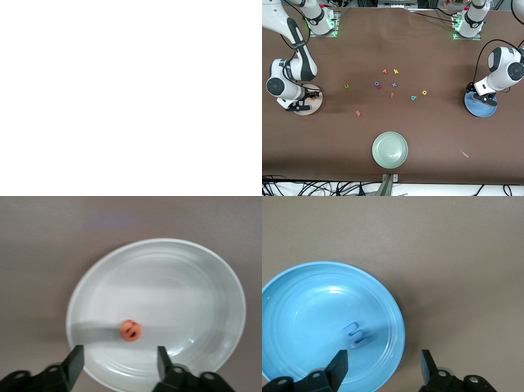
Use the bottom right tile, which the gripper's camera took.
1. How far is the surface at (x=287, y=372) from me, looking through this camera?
about 0.217 m
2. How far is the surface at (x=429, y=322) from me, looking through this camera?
about 0.237 m
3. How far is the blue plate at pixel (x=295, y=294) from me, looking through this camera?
about 0.208 m
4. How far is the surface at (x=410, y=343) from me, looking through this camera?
about 0.239 m
